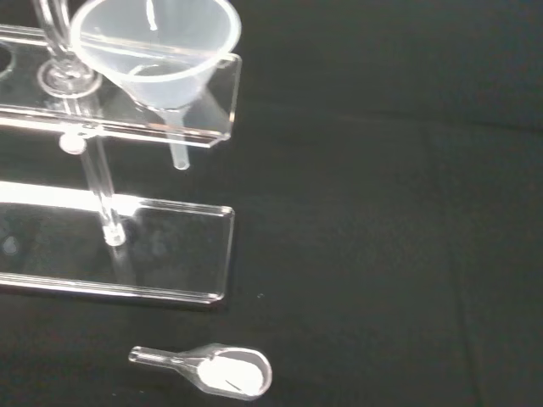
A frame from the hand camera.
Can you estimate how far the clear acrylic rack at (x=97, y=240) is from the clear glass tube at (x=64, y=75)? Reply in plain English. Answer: distance from the clear glass tube at (x=64, y=75) to the clear acrylic rack at (x=97, y=240) is roughly 18.4 cm
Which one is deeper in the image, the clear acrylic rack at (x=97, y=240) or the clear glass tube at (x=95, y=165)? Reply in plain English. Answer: Of the clear glass tube at (x=95, y=165) and the clear acrylic rack at (x=97, y=240), the one with the larger depth is the clear acrylic rack.
